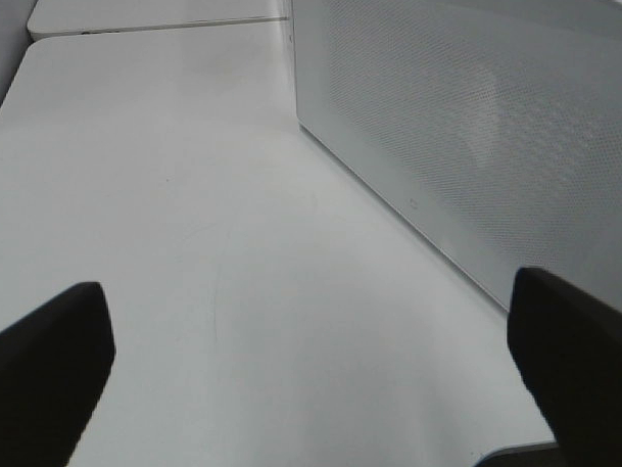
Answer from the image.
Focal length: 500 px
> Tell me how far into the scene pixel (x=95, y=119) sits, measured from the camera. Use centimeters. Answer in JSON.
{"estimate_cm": 58.0}
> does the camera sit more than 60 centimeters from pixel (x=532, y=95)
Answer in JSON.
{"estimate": false}
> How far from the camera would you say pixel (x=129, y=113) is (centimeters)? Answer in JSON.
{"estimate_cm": 58.5}
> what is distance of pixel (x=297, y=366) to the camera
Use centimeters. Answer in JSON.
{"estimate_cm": 38.5}
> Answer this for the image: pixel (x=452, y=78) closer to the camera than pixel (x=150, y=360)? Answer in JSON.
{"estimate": true}
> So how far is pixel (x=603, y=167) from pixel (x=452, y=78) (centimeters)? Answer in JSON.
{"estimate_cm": 10.7}
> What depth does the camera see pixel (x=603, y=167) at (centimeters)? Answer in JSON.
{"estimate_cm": 26.4}
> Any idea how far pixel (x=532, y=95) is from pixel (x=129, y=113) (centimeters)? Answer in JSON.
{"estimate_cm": 45.8}
